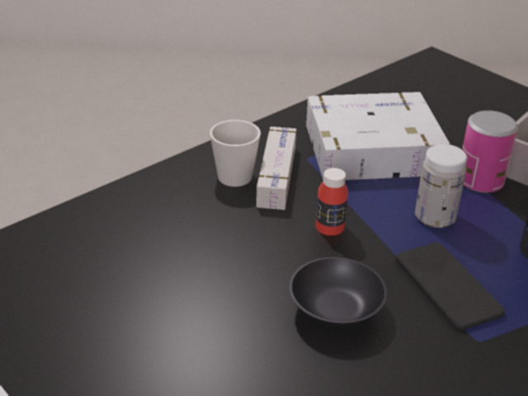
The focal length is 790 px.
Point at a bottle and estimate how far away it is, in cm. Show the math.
Location: (332, 203)
Edges: (329, 234), (335, 168)
Size in pixels = sqrt((335 - 329)^2 + (234 - 168)^2) = 66 px
True size: about 9.9 cm
Depth = focal length * true size / size in pixels = 790 * 9.9 / 66 = 118.5 cm
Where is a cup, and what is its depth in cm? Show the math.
Location: (234, 157)
Edges: (234, 120), (234, 186)
Size in pixels = 186 - 120 = 66 px
True size: about 10.5 cm
Depth = focal length * true size / size in pixels = 790 * 10.5 / 66 = 125.7 cm
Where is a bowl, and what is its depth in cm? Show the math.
Location: (337, 291)
Edges: (290, 292), (386, 292)
Size in pixels = 386 - 290 = 96 px
True size: about 12.2 cm
Depth = focal length * true size / size in pixels = 790 * 12.2 / 96 = 100.4 cm
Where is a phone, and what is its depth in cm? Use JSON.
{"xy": [450, 286], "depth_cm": 105.0}
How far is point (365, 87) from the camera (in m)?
1.523
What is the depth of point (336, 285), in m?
1.051
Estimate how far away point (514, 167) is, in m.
1.263
